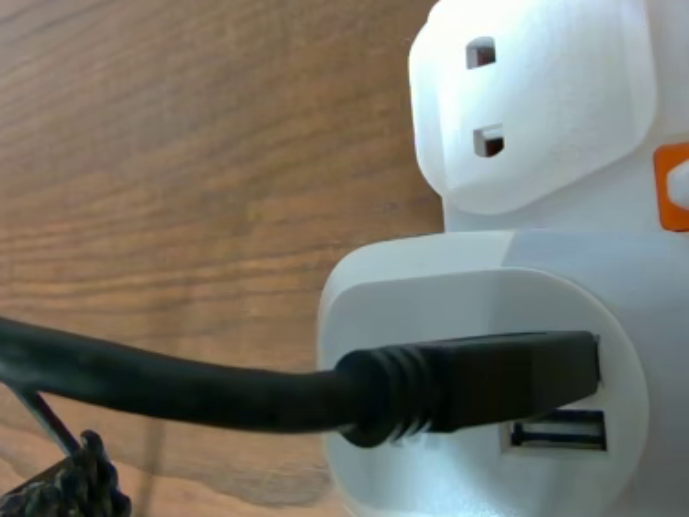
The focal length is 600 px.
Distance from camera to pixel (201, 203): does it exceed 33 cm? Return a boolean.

False

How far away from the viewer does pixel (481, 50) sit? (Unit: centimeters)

12.0 cm

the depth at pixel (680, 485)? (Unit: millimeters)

70 mm

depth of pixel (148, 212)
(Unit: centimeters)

22.0 cm

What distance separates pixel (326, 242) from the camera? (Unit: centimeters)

17.4 cm

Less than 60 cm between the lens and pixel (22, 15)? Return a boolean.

True

